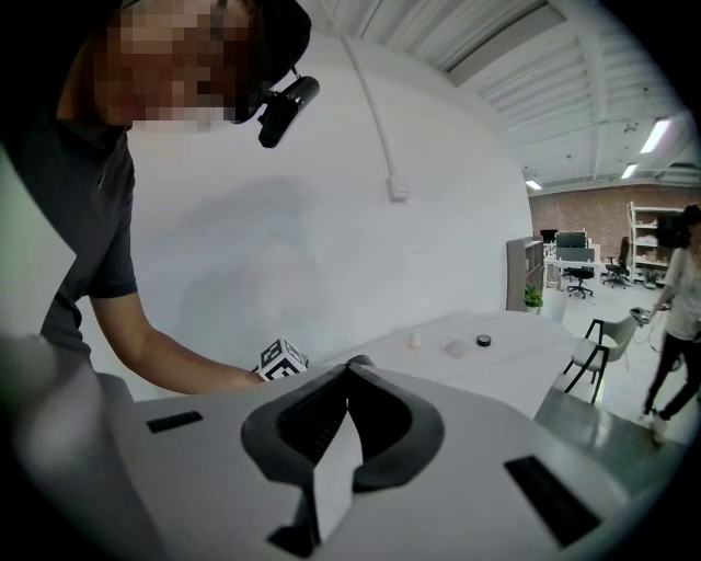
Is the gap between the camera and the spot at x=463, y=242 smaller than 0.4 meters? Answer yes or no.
No

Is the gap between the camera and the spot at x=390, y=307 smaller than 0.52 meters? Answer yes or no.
No

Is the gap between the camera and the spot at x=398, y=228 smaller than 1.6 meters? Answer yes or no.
Yes

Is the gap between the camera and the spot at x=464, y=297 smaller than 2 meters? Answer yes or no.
Yes

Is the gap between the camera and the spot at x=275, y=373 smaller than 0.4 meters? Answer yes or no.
Yes

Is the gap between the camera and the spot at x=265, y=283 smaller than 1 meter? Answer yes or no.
Yes

